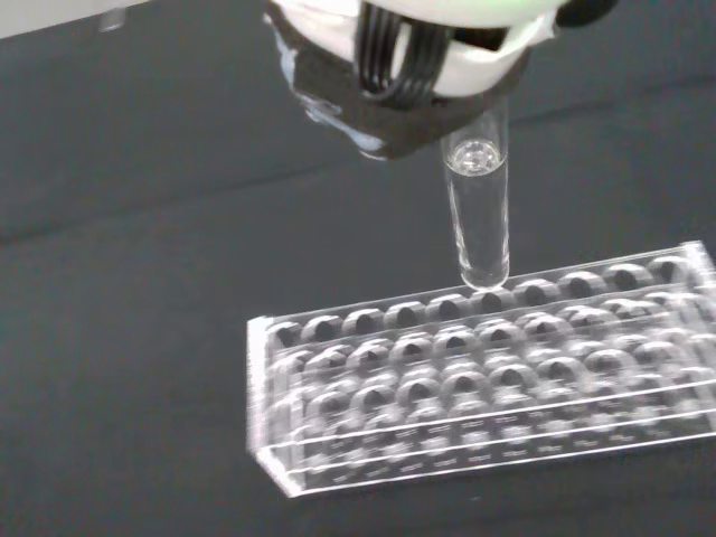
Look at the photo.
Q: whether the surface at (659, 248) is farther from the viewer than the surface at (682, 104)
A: no
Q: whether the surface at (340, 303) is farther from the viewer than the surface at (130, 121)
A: no
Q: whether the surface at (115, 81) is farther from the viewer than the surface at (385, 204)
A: yes
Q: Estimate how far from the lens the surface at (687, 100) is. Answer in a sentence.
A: The camera sees the surface at (687, 100) at a depth of 52.5 cm.
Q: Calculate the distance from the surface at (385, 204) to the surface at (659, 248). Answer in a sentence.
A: The real-world distance between the surface at (385, 204) and the surface at (659, 248) is approximately 19.5 cm.
